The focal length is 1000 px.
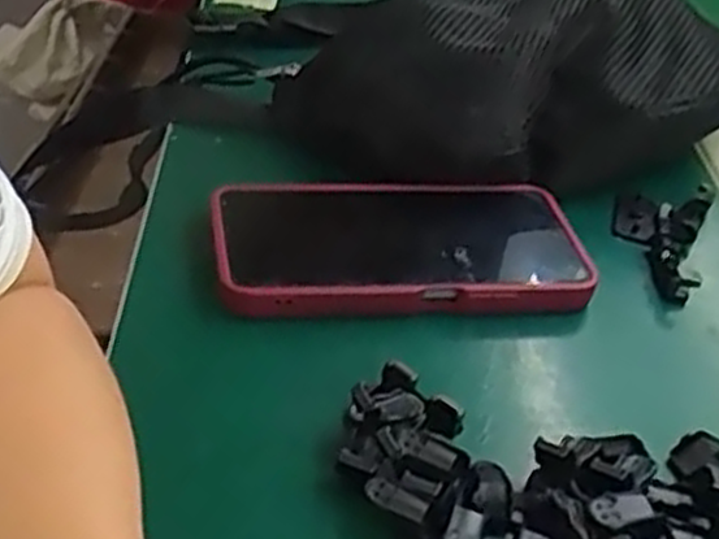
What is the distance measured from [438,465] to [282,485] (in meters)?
0.057

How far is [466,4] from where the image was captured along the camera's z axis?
52.5cm

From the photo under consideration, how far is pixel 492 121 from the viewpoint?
0.488m

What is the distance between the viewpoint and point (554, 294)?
1.452ft

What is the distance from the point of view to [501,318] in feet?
1.417

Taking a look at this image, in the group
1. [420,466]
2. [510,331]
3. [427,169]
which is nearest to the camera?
[420,466]

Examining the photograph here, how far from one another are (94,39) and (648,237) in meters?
1.148

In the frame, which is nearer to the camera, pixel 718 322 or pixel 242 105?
pixel 718 322

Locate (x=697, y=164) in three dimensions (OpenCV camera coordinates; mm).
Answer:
(180, -56, 539)

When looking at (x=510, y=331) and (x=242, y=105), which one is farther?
(x=242, y=105)

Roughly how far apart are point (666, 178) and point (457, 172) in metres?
0.122

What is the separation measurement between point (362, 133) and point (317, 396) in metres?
0.170

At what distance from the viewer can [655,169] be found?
1.694 feet

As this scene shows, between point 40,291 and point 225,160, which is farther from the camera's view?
point 225,160

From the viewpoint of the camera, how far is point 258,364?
0.402 metres

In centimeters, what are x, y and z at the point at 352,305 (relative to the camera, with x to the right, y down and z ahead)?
(-0.3, 1.5, 42.1)

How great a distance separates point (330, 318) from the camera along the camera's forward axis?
42.3 centimetres

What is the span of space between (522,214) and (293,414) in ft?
0.574

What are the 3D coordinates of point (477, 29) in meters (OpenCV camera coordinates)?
(0.060, -0.123, 0.512)

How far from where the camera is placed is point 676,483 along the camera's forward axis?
14.63 inches

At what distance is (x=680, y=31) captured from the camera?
53.9 centimetres

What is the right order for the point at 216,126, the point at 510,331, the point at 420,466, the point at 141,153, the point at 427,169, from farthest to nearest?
the point at 141,153 → the point at 216,126 → the point at 427,169 → the point at 510,331 → the point at 420,466

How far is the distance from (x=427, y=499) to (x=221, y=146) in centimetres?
24.8
